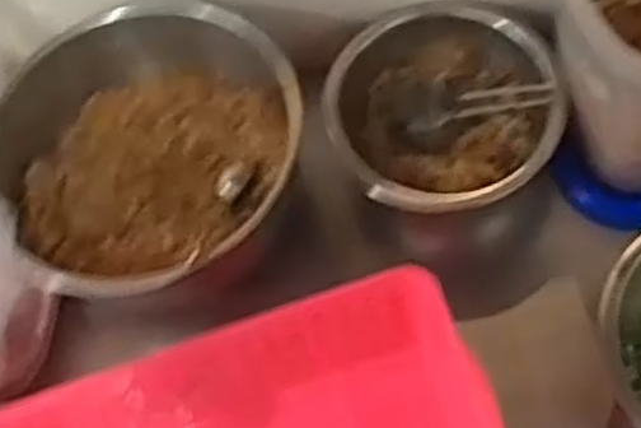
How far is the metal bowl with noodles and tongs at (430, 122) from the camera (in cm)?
67.7
